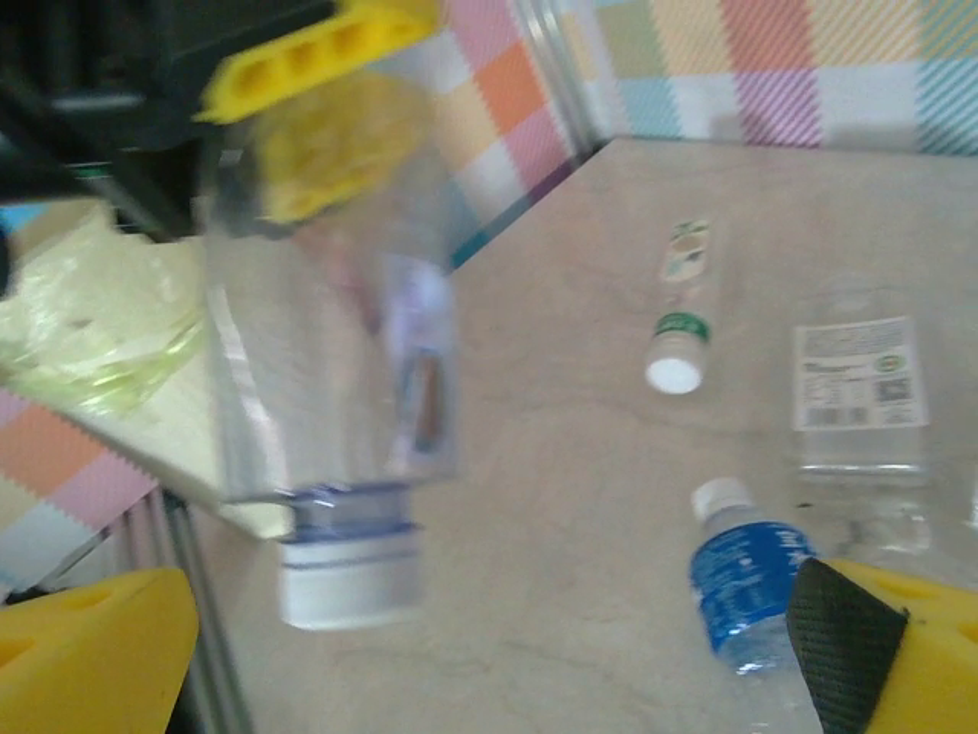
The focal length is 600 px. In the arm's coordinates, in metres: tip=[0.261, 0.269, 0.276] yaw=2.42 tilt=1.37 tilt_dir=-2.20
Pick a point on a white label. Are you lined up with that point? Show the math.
White label: pixel (858, 370)
Going straight down, the gripper lands: below the picture
Error right in the picture ≈ 0.139 m
Error up in the picture ≈ 0.213 m
Picture right, in the arm's axes = (cos(yaw), sin(yaw)) = (cos(2.42), sin(2.42)) = (-0.751, 0.661)
Picture up, in the arm's axes = (-sin(yaw), cos(yaw)) = (-0.661, -0.751)
Move = error right × picture right + error up × picture up = 0.139 × (-0.751, 0.661) + 0.213 × (-0.661, -0.751) = (-0.245, -0.068) m
New position = tip + move = (0.261, 0.269) + (-0.245, -0.068) = (0.016, 0.201) m
Distance to move = √((-0.245)² + (-0.068)²) = 0.254 m
Lined up (within 0.02 m)? 0.254 ≥ 0.02, so no
